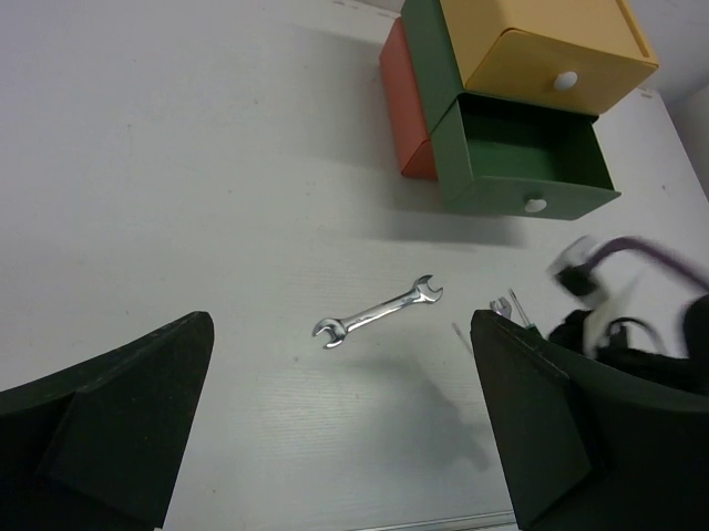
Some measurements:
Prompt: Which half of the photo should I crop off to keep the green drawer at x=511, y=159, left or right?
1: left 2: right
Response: 1

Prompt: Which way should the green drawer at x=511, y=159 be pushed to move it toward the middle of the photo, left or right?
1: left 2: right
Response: 1

